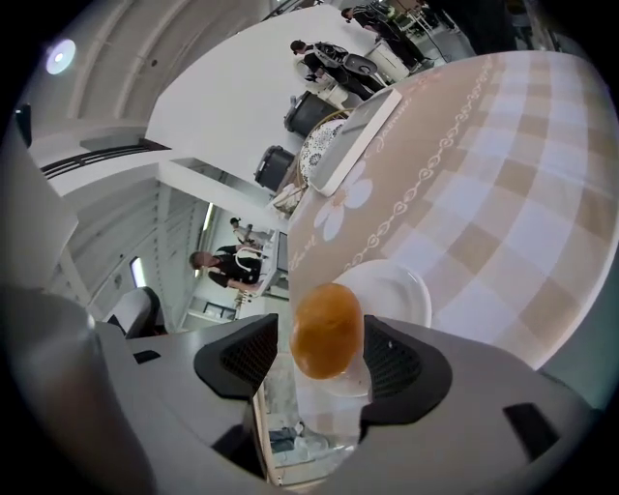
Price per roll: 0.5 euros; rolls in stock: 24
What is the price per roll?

0.5 euros

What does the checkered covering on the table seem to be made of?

Cloth or vinyl

Compute the depth of the spot at pixel (x=277, y=114) in camera coordinates. Answer in inches. Leave out the unit.

68.1

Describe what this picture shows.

A gripper holds a rounded orange-brown item that looks like a bread roll near a white plate on a table with a beige and white checkered covering, with people working in the room behind.

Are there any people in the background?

Yes, there are several people in the background.

